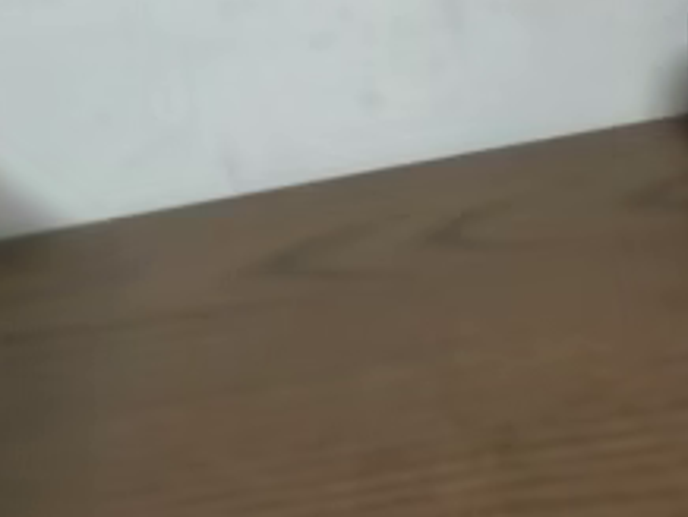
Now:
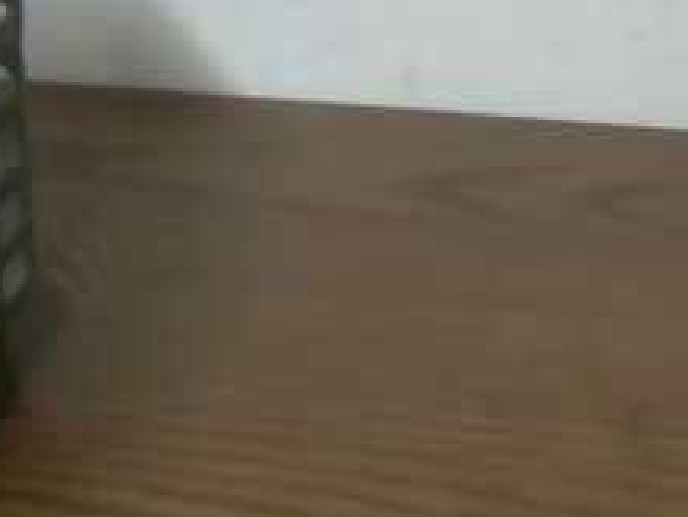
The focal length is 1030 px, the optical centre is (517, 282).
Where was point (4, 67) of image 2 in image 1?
out of view
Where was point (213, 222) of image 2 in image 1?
[58, 360]
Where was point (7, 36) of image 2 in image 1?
out of view
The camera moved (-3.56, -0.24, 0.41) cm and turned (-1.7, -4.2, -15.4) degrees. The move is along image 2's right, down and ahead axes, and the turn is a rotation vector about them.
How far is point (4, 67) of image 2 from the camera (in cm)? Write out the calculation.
Match in image 1: out of view, so can't triangulate
Depth by eye: about 33.1 cm
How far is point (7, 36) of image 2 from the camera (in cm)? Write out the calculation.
Match in image 1: out of view, so can't triangulate
Depth by eye: about 32.1 cm
